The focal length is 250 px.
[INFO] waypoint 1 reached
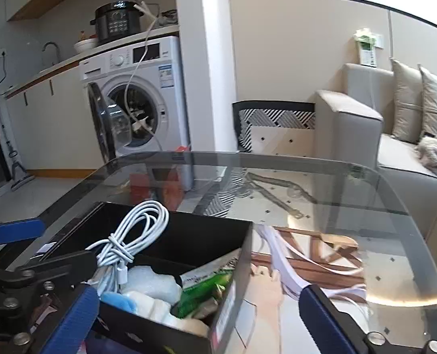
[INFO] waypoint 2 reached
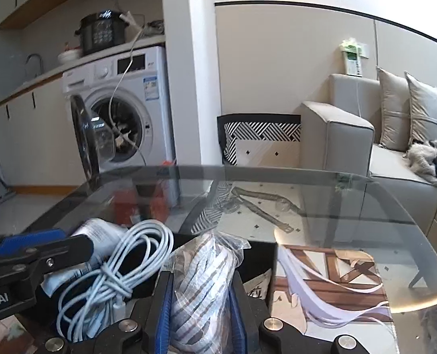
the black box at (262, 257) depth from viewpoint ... 17.7 cm
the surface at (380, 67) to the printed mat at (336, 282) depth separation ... 101.2 cm
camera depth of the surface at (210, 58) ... 130.8 cm
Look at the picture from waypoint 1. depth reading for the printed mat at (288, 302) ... 21.2 cm
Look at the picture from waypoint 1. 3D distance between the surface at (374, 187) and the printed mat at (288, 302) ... 36.1 cm
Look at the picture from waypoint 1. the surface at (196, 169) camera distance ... 56.1 cm
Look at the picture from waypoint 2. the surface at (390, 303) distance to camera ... 18.7 cm
